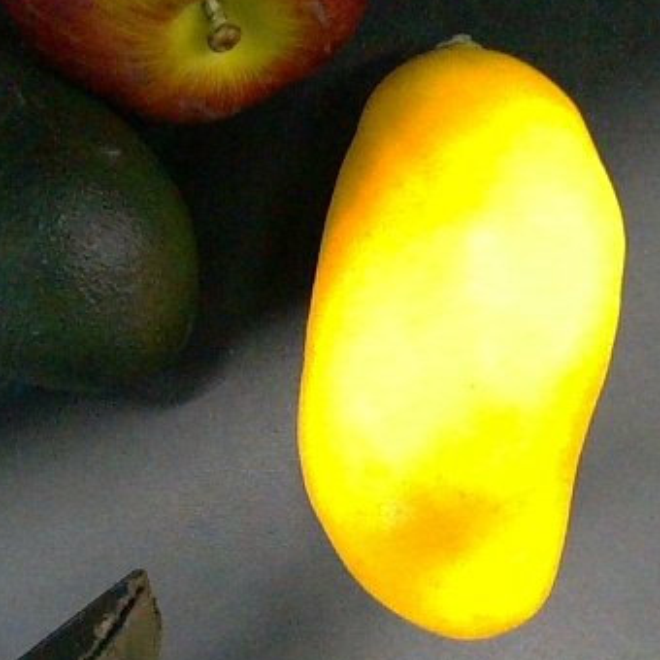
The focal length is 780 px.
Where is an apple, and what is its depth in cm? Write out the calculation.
Pixel: (173, 10)
Edges: (22, 32), (352, 32)
Apparent size = 352 - 22 = 330 px
Real size ≈ 6.3 cm
Distance from the camera = focal length * real size / apparent size = 780 * 6.3 / 330 = 14.9 cm
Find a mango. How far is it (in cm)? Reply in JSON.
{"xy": [461, 329], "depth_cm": 13.5}
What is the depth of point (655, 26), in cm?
19.7
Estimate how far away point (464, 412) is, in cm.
13.6
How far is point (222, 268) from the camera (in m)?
0.187
